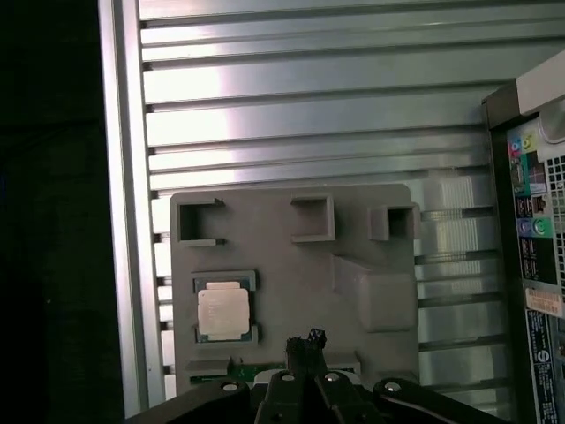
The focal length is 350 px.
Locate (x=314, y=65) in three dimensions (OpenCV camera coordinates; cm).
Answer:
(3.1, -14.1, 32.5)

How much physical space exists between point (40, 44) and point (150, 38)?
44.84 inches

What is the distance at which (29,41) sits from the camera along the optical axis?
1.146m

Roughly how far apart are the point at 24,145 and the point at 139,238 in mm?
1109

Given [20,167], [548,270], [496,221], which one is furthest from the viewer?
[20,167]

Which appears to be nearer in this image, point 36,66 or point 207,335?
point 207,335

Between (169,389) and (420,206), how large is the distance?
283mm

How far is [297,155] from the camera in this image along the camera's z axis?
1.061 ft

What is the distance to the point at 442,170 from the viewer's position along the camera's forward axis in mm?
325

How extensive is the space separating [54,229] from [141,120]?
1.034m

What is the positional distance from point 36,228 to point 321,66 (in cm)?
118.5

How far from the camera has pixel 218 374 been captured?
288 millimetres

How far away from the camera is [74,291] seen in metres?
1.132

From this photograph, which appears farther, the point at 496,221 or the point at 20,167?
the point at 20,167

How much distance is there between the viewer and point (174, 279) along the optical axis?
1.023 ft

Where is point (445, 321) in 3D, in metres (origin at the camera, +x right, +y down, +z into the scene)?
(0.152, 0.096, 0.321)

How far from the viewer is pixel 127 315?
31.5cm

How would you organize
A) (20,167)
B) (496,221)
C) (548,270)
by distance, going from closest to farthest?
(548,270)
(496,221)
(20,167)

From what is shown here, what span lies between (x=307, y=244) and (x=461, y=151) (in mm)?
169

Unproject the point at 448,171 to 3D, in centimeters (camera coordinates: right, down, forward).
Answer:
(15.7, -4.2, 32.6)

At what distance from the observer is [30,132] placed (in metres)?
1.137

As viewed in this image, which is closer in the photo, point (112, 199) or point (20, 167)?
point (112, 199)

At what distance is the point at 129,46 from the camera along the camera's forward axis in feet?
1.057
